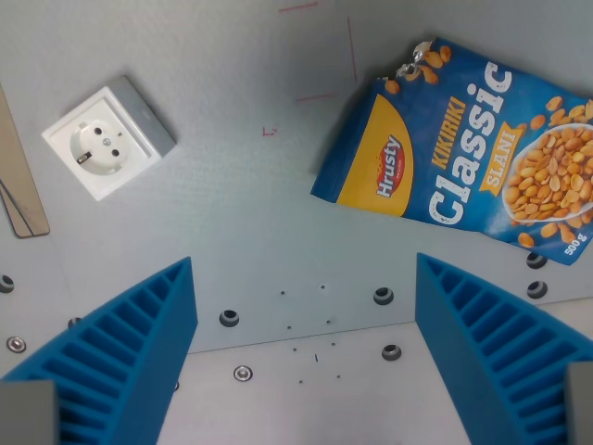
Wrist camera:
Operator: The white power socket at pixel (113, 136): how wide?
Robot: Roughly 73 mm.
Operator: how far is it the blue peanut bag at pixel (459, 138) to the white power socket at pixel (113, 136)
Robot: Roughly 250 mm.
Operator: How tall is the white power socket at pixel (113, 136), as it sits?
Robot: Roughly 52 mm.
